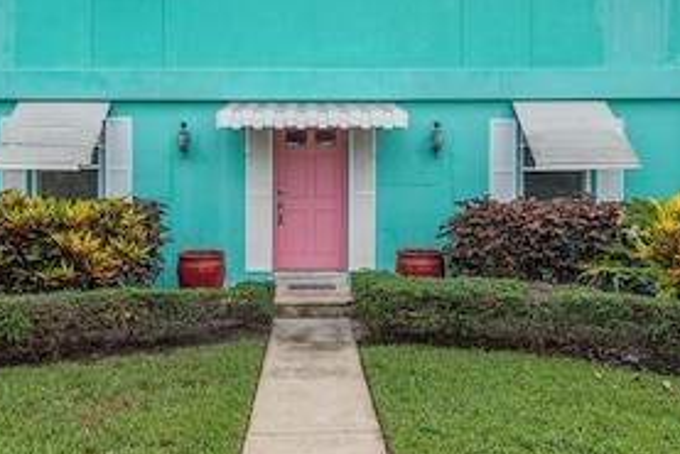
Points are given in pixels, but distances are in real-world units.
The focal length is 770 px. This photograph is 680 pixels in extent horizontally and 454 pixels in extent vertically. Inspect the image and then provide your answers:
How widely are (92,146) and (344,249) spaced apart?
15.7 feet

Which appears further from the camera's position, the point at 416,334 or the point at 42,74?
the point at 42,74

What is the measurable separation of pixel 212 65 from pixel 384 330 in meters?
6.35

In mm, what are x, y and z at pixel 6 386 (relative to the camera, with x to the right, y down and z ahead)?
(-3369, 1603, 7735)

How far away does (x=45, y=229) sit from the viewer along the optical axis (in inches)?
384

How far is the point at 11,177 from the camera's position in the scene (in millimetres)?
13706

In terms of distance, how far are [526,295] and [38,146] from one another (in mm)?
8244

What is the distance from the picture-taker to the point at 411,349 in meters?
9.42

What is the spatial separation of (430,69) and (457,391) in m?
7.66

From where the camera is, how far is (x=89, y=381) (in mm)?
7846

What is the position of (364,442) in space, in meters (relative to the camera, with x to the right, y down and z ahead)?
(0.20, 1.79, 6.51)

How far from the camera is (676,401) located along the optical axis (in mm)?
7716

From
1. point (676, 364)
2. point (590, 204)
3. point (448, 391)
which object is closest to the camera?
point (448, 391)

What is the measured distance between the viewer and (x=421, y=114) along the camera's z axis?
45.9ft

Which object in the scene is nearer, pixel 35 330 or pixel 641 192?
pixel 35 330

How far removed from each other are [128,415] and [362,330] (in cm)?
443

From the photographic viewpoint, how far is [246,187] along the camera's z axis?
1389cm

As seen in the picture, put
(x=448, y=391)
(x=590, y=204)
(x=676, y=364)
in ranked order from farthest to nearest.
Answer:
(x=590, y=204), (x=676, y=364), (x=448, y=391)

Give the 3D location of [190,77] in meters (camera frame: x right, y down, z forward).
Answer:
(-2.69, -2.68, 13.66)

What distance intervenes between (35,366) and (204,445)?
3430mm

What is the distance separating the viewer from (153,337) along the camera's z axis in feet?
31.1

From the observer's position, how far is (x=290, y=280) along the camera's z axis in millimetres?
13462

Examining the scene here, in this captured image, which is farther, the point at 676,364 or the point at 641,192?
the point at 641,192
